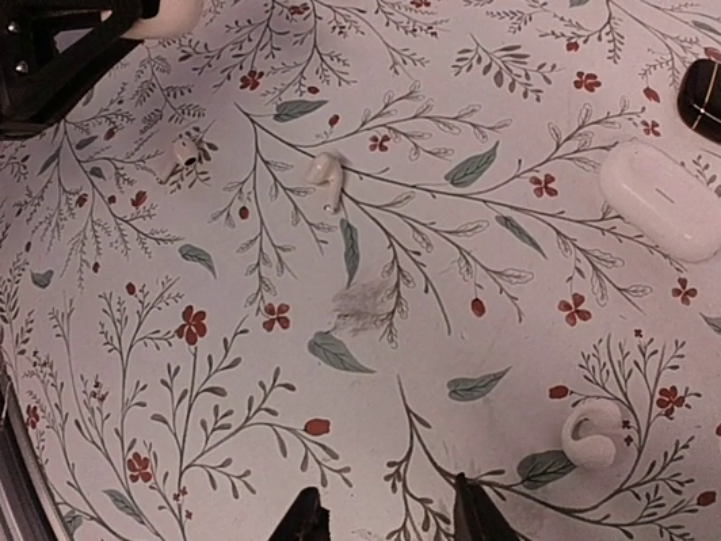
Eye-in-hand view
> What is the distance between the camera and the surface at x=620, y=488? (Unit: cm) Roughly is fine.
15 cm
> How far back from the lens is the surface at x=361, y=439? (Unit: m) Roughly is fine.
0.18 m
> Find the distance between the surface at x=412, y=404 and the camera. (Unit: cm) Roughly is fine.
18 cm
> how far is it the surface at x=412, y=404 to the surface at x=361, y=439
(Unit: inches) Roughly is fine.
1 in
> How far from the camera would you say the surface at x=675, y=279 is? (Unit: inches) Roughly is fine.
7 in
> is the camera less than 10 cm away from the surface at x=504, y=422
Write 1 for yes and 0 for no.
0
